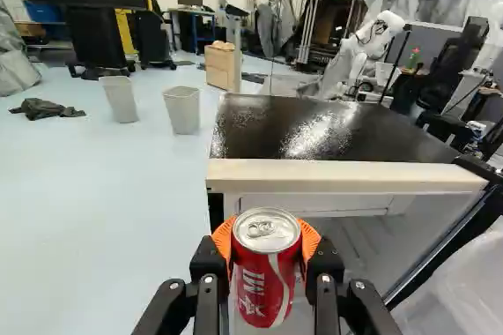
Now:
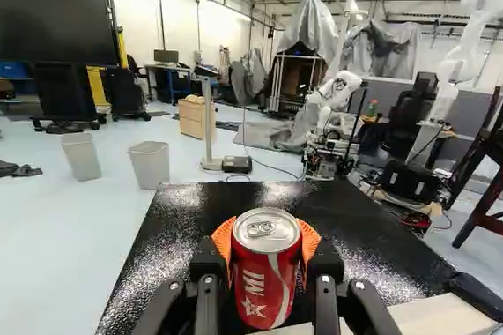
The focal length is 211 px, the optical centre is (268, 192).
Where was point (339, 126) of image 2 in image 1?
[373, 77]
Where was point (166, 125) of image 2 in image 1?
[192, 75]
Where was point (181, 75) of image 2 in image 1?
[205, 20]
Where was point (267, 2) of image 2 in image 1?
out of view
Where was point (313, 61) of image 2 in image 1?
[351, 3]
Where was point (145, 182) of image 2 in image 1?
[179, 128]
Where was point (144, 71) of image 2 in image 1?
[168, 16]
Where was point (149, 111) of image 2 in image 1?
[174, 60]
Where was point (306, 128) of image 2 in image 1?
[337, 80]
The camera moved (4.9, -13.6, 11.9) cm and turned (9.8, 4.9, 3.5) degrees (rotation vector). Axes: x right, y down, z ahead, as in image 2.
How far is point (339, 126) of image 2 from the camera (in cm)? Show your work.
Same point in image 1: (373, 77)
Lens distortion: small
With the camera's turn undone = (373, 77) rotated by (-9.8, -4.9, -3.5) degrees = (339, 118)
Parallax in y = 118 - 126 = -8 px, too small to triangulate
Depth by eye ≈ 239.3 cm
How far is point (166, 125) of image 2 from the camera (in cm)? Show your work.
Same point in image 1: (192, 75)
Lens distortion: small
With the camera's turn undone = (192, 75) rotated by (-9.8, -4.9, -3.5) degrees = (172, 120)
Parallax in x = 172 - 166 = 6 px, too small to triangulate
Depth by eye ≈ 409.7 cm
